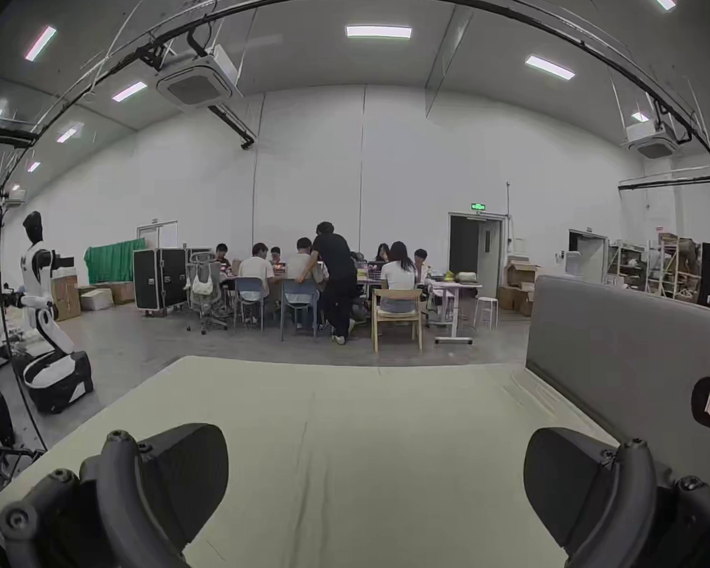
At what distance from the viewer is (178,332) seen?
3.411m

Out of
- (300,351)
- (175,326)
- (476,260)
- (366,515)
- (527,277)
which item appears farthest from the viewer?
(476,260)

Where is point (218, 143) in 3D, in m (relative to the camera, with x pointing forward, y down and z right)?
(5.773, -3.663, -3.587)

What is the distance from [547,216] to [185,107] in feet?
26.419

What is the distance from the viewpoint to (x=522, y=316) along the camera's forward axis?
4.541m

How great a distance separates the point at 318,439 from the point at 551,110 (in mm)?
8755

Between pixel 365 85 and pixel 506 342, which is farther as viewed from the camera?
pixel 365 85

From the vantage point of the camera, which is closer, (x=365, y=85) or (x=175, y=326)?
(x=175, y=326)

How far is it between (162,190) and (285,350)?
6.493 meters

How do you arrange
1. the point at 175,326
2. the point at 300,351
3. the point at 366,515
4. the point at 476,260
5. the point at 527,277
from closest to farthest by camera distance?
1. the point at 366,515
2. the point at 300,351
3. the point at 175,326
4. the point at 527,277
5. the point at 476,260

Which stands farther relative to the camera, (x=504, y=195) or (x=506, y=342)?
(x=504, y=195)

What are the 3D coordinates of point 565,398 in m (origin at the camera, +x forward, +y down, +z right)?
(0.825, 0.486, 0.904)

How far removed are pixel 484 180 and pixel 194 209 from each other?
728.9cm

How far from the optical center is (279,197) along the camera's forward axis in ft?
19.315

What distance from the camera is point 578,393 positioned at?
760mm

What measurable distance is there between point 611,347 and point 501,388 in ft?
1.725

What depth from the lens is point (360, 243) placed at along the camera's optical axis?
5938 millimetres

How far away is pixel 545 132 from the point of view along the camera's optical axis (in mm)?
5341

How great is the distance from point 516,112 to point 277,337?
7.823 m

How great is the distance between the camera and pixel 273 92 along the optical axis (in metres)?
5.583

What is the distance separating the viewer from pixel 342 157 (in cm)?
573.7

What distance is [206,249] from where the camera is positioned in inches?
228.18

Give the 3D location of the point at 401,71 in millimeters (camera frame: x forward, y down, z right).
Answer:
(4878, -4996, 950)
